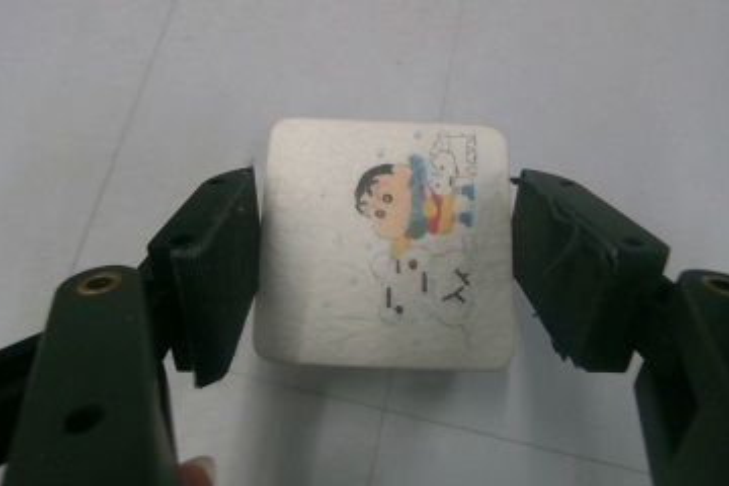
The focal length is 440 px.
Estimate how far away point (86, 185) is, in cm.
13.0
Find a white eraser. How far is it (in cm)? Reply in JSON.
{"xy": [387, 244], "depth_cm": 9.6}
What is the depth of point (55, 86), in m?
0.14
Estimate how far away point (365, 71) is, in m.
0.14
